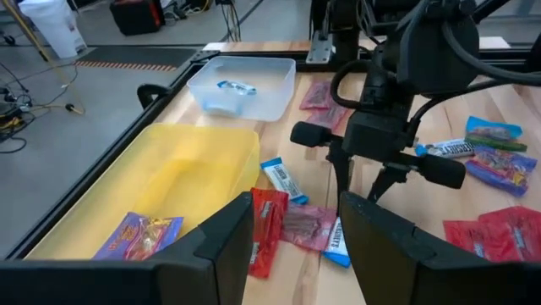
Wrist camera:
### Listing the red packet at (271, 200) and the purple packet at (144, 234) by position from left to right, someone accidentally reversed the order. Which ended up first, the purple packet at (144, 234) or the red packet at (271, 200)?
the red packet

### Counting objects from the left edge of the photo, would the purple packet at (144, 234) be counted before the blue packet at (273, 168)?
yes

